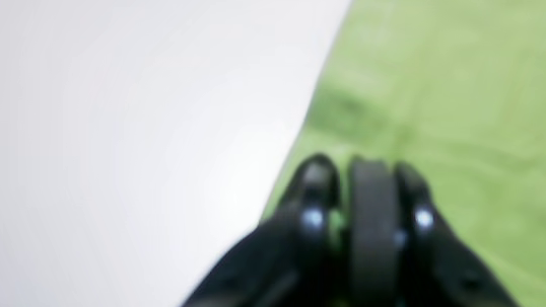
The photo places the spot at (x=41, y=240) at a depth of 192 mm.
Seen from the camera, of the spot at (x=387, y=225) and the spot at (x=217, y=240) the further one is the spot at (x=217, y=240).
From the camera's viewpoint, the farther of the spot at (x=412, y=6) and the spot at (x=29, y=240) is the spot at (x=412, y=6).
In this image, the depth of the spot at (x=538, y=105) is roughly 225 mm.
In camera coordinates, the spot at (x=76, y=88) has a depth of 232 mm.
